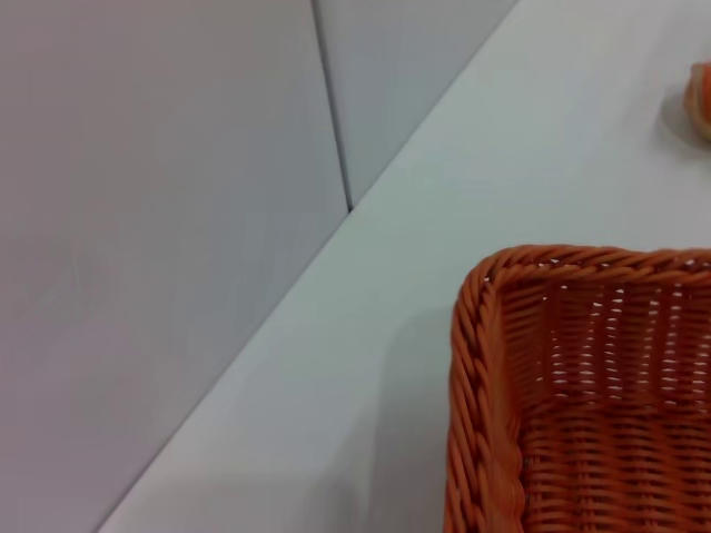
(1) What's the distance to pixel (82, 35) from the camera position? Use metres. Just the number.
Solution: 0.204
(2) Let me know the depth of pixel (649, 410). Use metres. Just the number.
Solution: 0.327
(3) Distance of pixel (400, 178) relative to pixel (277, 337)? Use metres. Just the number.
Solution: 0.133
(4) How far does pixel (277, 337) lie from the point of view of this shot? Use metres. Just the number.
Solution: 0.378
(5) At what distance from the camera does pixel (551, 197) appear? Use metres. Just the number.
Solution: 0.412
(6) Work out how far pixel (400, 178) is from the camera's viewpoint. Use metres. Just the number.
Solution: 0.435
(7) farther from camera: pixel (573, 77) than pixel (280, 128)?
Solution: Yes.
